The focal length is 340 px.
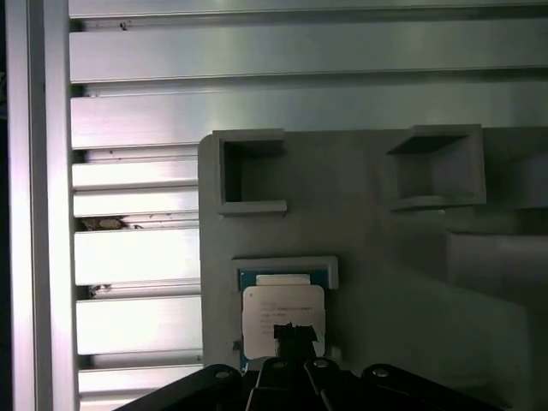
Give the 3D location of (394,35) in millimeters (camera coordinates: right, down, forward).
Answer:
(74, -106, 205)

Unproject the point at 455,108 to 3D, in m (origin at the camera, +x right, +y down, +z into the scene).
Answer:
(0.110, -0.062, 0.204)

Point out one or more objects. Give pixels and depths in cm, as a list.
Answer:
- ribbed aluminium table (138,257): 19.7 cm

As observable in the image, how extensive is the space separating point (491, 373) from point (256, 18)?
25.2 centimetres

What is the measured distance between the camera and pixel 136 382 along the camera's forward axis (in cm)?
19.6

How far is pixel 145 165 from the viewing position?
0.653 feet

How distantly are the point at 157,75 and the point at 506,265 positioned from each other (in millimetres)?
209

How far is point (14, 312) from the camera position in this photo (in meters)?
0.193

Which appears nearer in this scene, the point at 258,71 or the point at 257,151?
the point at 257,151

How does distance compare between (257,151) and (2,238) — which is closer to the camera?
(257,151)

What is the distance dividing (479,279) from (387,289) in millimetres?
47

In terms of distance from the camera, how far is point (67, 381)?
19.4 centimetres

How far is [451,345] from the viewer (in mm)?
194

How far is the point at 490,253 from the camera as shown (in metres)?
0.160

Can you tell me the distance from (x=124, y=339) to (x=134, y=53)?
16.9cm

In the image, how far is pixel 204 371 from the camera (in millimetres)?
108

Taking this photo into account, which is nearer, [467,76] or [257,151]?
[257,151]

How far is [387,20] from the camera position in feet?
0.679
